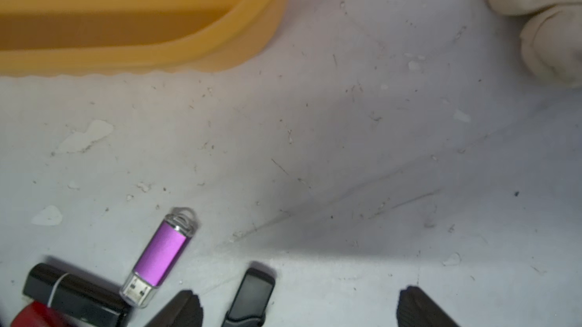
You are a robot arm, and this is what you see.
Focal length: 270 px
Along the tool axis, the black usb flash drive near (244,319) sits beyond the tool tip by 3 centimeters.
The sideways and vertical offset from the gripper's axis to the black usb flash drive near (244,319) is 3 centimeters left and 5 centimeters down.
